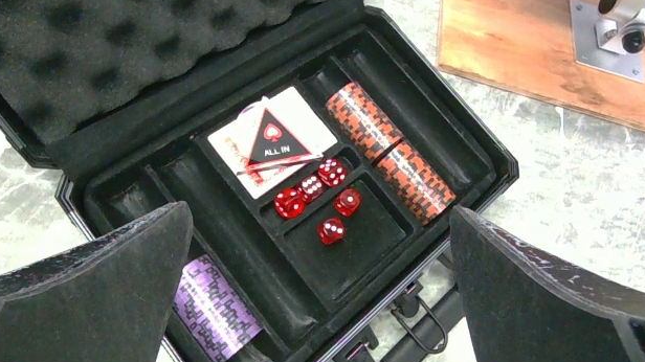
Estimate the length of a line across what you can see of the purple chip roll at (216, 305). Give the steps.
Physical span ≈ 3.8 cm
Edge pixels: (187, 327), (234, 292)
Span in the image = sqrt((234 - 187)^2 + (327 - 292)^2) = 59 px
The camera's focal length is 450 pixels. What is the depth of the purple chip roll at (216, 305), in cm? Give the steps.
Distance = focal length * physical span / span in the image = 450 * 3.8 / 59 = 29.0 cm
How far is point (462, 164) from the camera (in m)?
0.430
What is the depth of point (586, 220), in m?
0.470
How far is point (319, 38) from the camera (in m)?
0.407
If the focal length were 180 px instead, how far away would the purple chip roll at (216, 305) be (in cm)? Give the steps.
Distance = focal length * physical span / span in the image = 180 * 3.8 / 59 = 11.6 cm
